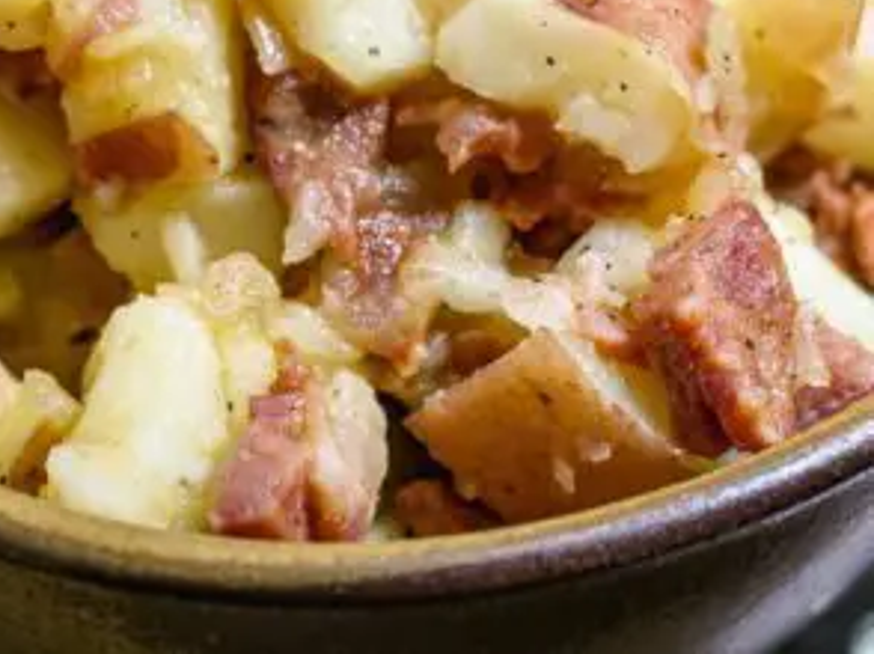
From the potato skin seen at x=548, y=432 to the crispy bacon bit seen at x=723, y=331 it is 2.1 centimeters.
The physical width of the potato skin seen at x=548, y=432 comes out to 1.9 centimeters.
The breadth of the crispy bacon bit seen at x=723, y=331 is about 1.6 centimeters.
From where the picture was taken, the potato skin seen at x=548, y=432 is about 37.4 centimeters away.
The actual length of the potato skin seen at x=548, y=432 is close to 2.9 centimeters.
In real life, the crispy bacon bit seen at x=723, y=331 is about 2.3 centimeters long.
